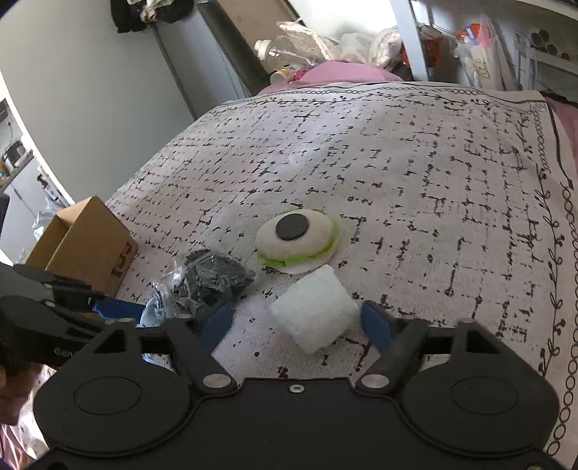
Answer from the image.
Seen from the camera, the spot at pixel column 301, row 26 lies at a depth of 577 millimeters.
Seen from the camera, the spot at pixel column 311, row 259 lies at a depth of 188 millimeters.
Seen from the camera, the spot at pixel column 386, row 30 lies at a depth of 556 millimeters.
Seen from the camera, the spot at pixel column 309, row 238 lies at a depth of 186 millimeters.
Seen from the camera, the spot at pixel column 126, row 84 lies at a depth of 1114 millimeters.
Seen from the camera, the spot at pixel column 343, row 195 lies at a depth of 242 millimeters.
